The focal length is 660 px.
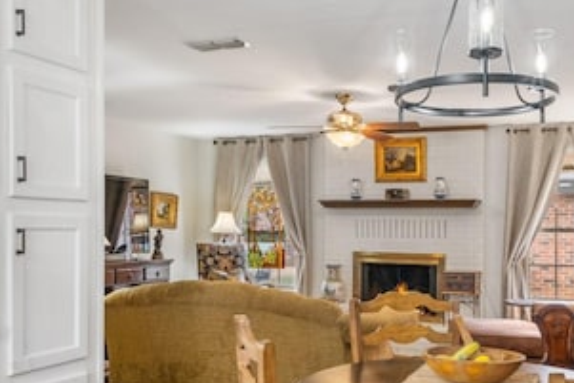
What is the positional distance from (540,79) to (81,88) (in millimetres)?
2035

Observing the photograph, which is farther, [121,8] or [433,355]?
[121,8]

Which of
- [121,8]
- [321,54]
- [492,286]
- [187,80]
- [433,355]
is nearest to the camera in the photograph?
[433,355]

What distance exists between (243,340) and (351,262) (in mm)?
6222

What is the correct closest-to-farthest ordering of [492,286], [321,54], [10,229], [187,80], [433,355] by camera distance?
[433,355] < [10,229] < [321,54] < [187,80] < [492,286]

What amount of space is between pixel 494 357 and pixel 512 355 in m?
0.06

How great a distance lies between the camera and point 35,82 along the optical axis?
293cm

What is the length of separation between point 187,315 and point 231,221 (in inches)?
164

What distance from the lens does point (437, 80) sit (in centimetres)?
218

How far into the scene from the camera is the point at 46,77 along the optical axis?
2988 mm

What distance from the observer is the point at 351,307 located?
2.73m

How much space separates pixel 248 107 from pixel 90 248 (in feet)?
12.1

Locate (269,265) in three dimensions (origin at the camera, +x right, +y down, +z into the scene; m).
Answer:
(-0.20, 0.98, 8.74)

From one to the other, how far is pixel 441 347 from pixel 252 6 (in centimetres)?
205

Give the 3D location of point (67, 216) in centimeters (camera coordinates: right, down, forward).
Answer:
(-95, 11, 305)

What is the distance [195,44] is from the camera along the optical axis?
4.45 m

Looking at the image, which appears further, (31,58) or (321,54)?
(321,54)

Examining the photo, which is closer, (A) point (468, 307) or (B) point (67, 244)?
(B) point (67, 244)

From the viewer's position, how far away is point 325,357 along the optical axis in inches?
154

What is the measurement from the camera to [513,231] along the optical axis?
23.3 ft

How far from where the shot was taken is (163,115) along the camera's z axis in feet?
23.8

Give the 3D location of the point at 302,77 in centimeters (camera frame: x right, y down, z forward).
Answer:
(14, -90, 528)

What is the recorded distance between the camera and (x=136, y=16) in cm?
393
